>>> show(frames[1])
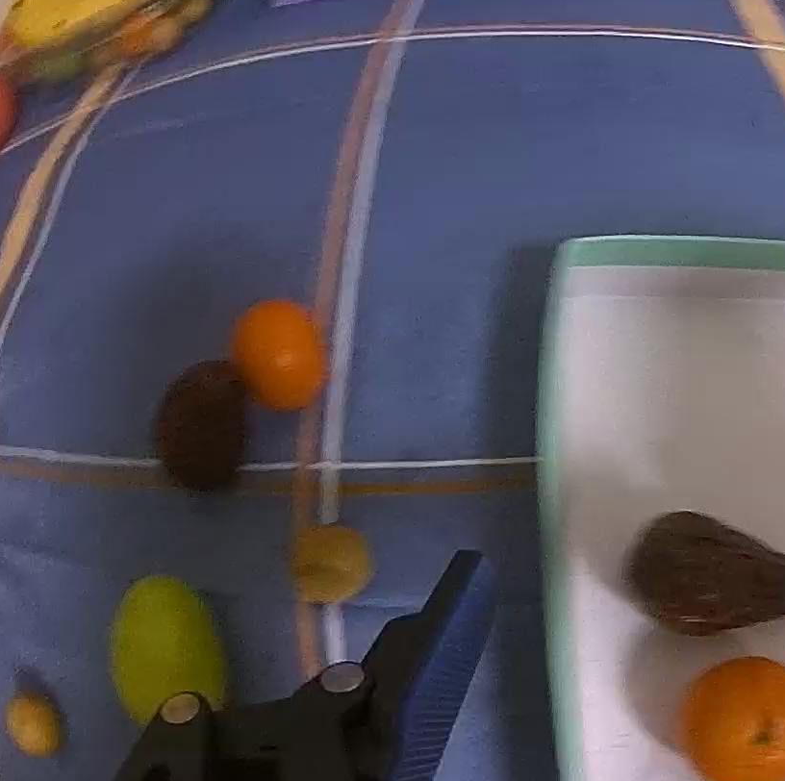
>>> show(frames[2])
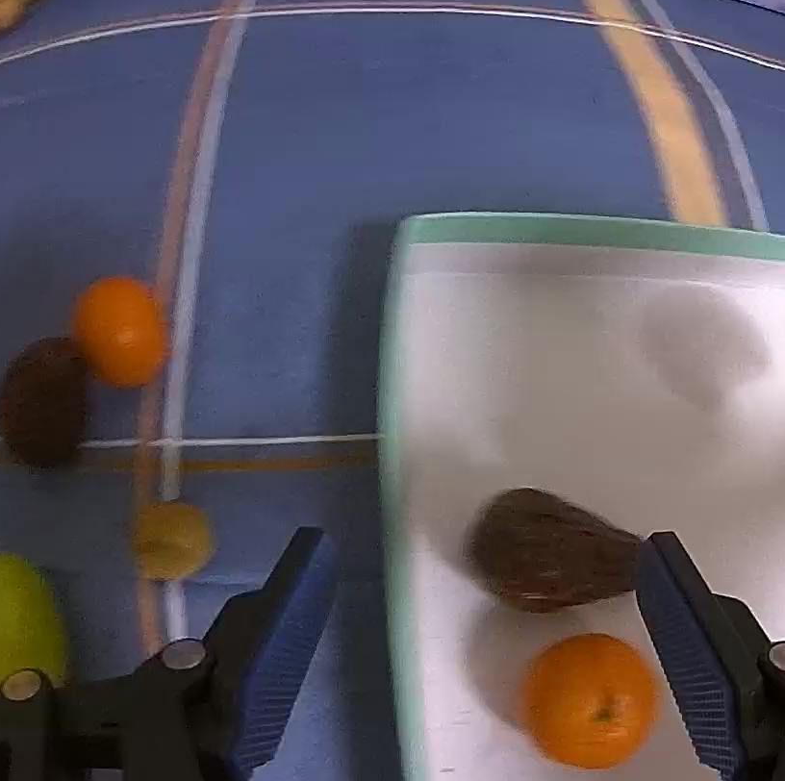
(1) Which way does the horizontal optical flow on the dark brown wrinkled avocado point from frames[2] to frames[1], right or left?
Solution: right
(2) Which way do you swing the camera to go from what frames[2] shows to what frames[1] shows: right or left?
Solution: left
